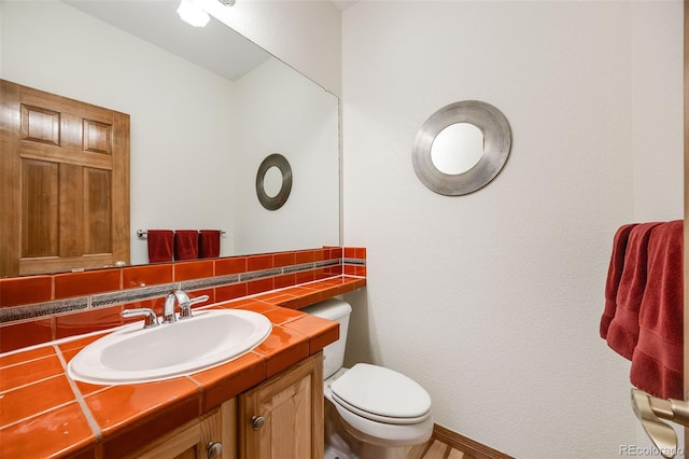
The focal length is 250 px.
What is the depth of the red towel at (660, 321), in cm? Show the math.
Endpoints: (658, 225), (658, 397)
True size ≈ 35.7 cm
Apparent size = 397 − 225 = 172 px
Distance from the camera = focal length × true size / apparent size = 250 × 35.7 / 172 = 51.9 cm
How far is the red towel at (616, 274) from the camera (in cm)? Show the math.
Endpoints: (627, 224), (600, 336)
True size ≈ 34.1 cm
Apparent size = √((627 − 600)² + (336 − 224)²) = 115 px
Distance from the camera = focal length × true size / apparent size = 250 × 34.1 / 115 = 74.1 cm
